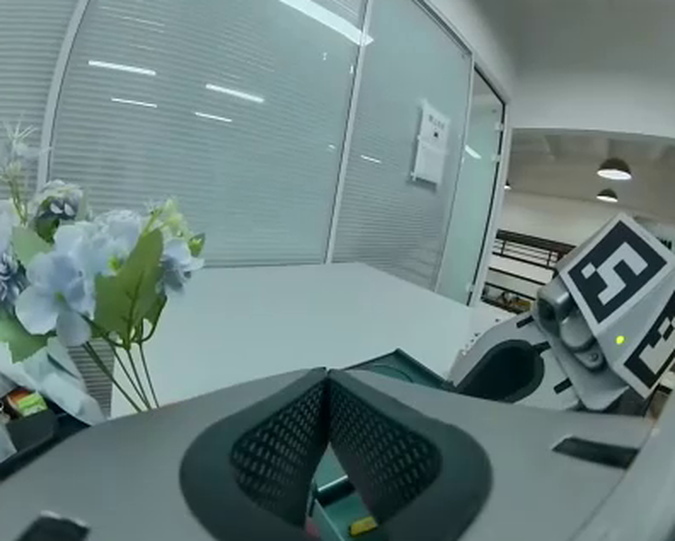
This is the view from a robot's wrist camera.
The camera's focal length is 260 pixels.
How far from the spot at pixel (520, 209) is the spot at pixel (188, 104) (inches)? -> ~198.1 inches
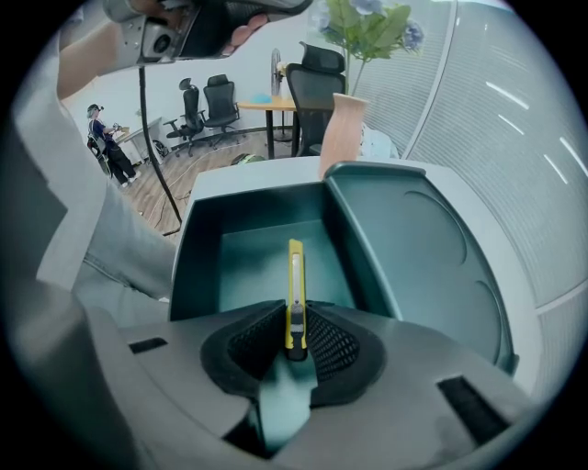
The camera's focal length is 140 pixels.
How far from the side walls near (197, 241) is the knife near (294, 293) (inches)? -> ~3.8 inches
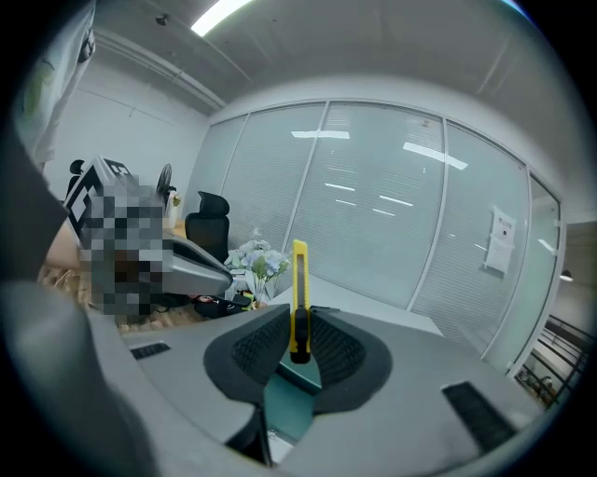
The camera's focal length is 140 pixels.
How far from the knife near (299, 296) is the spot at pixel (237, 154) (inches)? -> ~77.1 inches
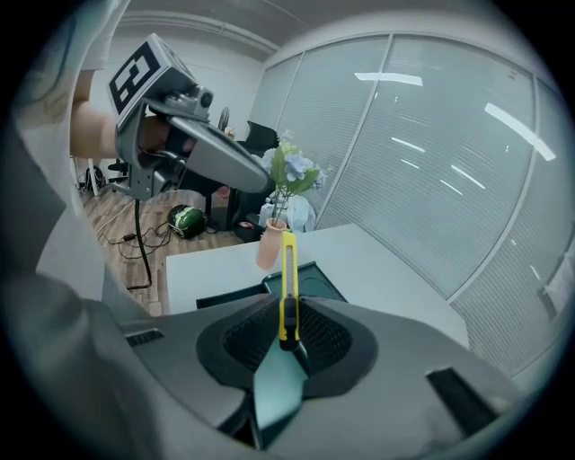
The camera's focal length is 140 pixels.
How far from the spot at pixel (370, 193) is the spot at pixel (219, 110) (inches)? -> ~109.0 inches
